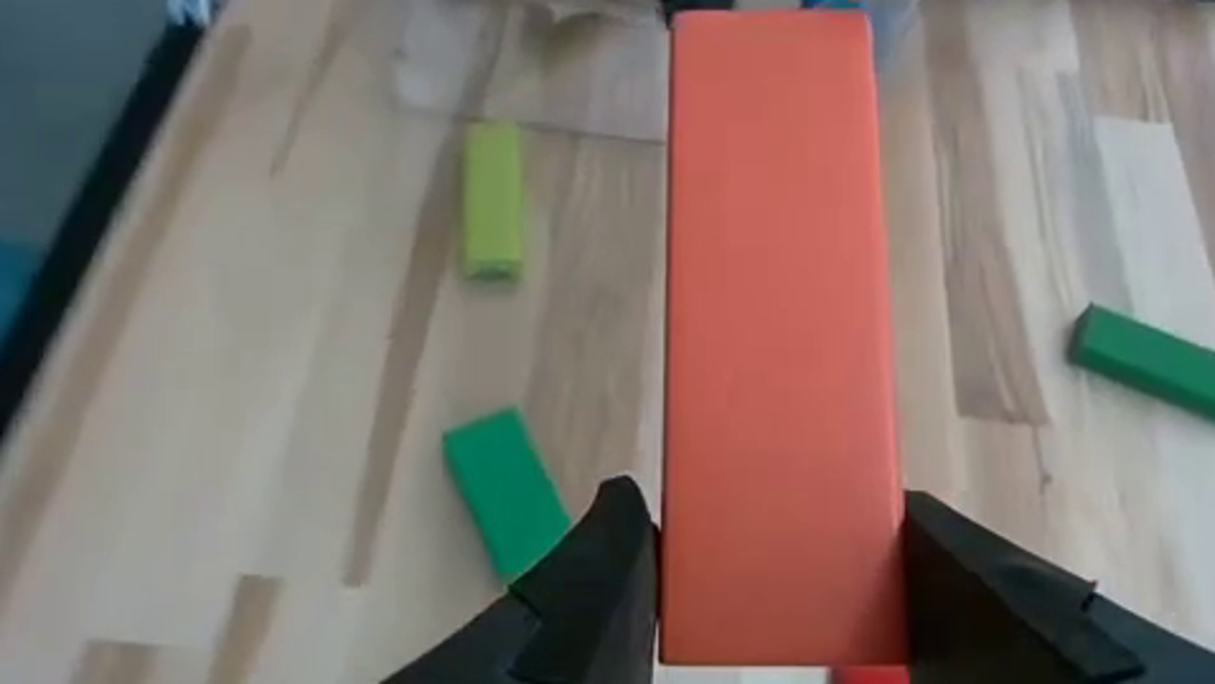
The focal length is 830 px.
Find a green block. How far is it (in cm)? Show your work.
Location: (1129, 352)
Opposite edges: (1153, 395), (1176, 335)
Span in the image = sqrt((1176 - 1153)^2 + (395 - 335)^2) = 64 px
Actual span: about 2.7 cm
Depth = focal length * actual span / span in the image = 830 * 2.7 / 64 = 35.0 cm
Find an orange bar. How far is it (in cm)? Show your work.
Location: (779, 375)
Opposite edges: (784, 11), (784, 664)
Span in the image = 664 - 11 = 653 px
Actual span: about 8.7 cm
Depth = focal length * actual span / span in the image = 830 * 8.7 / 653 = 11.1 cm
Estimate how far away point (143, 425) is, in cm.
30.9
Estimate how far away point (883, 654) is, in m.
0.093
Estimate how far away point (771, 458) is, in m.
0.099
